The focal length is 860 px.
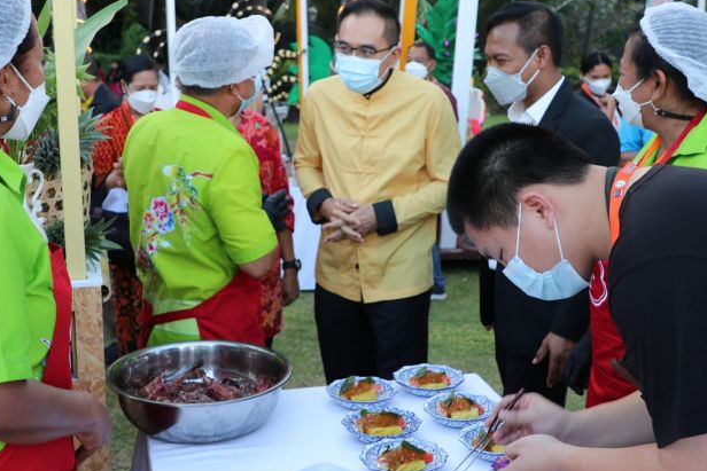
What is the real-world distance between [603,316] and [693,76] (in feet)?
2.32

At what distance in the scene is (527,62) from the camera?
10.2 ft

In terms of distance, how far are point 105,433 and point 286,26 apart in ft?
56.6

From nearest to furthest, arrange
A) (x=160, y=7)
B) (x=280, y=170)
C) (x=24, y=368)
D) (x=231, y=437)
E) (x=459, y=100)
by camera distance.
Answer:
(x=24, y=368) → (x=231, y=437) → (x=280, y=170) → (x=459, y=100) → (x=160, y=7)

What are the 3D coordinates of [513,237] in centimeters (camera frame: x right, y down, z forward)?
(30, 0, 162)

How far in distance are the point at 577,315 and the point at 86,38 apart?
1777 mm

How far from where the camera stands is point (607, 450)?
151 centimetres

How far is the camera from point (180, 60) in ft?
8.87

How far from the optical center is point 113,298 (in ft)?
14.8

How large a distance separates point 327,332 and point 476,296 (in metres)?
3.12

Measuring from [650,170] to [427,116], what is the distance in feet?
5.89

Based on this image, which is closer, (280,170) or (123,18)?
(280,170)

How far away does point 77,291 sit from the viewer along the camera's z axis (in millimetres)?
2390

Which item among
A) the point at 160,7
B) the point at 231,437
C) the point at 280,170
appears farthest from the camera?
the point at 160,7

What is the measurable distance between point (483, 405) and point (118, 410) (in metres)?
2.51

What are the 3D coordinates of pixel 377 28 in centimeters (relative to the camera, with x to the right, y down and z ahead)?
(9, -78, 323)

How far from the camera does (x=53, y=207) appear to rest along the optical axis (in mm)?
2649

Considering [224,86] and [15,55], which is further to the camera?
[224,86]

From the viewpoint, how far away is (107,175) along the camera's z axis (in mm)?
4547

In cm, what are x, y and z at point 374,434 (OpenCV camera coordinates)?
(5, 49, 211)

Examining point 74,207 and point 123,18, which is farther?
point 123,18

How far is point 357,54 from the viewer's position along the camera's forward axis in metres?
3.21

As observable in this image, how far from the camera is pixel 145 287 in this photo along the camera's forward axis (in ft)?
9.37
